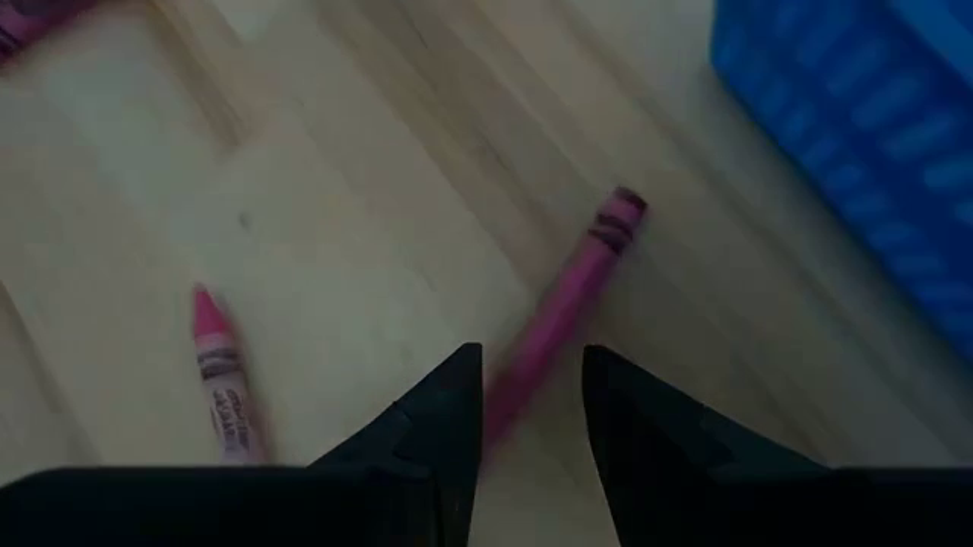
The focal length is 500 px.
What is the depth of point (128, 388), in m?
0.127
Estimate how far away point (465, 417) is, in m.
0.077
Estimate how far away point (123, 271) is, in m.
0.132
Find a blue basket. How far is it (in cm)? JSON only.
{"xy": [846, 70], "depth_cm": 7.8}
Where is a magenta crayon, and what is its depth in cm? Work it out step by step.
Location: (218, 354)
Opposite edges: (203, 381), (244, 371)
Size in the image = sqrt((244 - 203)^2 + (381 - 371)^2) = 42 px
Real size ≈ 1.0 cm
Distance = focal length * real size / size in the image = 500 * 1.0 / 42 = 11.9 cm
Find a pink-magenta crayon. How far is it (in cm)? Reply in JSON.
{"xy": [610, 236], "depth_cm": 11.3}
